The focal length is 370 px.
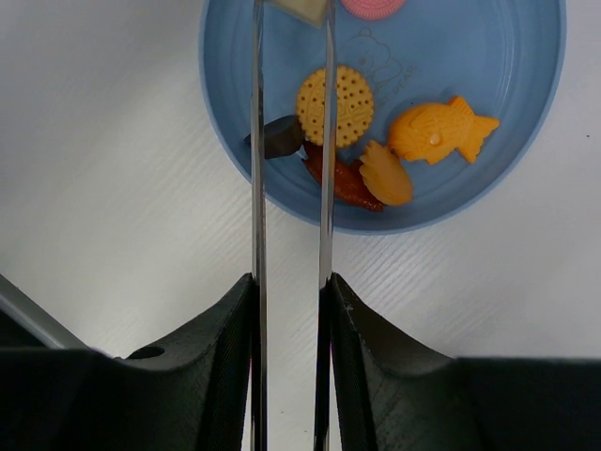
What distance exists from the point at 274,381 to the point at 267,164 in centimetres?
16.5

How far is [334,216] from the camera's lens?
0.231 meters

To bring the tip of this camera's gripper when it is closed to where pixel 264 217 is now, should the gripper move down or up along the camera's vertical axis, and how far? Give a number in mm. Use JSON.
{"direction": "up", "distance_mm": 28}

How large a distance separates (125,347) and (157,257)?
0.080 m

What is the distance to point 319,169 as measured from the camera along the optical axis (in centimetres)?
22.9

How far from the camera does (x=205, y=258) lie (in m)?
0.262

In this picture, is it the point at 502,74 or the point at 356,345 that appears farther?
the point at 502,74

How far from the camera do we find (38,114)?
0.797ft

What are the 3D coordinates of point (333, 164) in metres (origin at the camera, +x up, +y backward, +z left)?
(0.039, -0.227, -0.021)

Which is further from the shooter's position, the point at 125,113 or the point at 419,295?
the point at 419,295

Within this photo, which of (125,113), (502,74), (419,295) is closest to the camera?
(502,74)

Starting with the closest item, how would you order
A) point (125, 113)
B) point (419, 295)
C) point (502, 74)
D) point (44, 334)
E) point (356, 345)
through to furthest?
point (356, 345) → point (502, 74) → point (125, 113) → point (419, 295) → point (44, 334)

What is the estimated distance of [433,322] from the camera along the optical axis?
26.4 cm

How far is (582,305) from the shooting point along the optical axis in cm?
25.6

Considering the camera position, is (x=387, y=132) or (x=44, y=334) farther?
(x=44, y=334)

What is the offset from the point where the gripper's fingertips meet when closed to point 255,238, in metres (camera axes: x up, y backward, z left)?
(0.014, -0.104, 0.027)

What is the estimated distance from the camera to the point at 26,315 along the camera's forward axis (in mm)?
280

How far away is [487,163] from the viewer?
222mm

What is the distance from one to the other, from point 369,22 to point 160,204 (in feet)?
0.584

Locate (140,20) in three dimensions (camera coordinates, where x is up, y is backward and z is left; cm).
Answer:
(12.9, -22.6, 9.9)

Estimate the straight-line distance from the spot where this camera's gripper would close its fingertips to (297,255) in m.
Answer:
0.109

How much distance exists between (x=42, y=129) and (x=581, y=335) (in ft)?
1.323

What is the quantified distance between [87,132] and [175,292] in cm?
12.5

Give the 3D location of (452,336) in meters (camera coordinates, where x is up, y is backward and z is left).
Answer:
(-0.079, -0.267, -0.111)

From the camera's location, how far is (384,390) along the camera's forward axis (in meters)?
0.047

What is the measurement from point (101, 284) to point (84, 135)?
0.107 metres

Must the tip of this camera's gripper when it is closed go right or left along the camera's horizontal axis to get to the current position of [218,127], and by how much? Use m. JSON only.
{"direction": "left", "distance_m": 0.044}
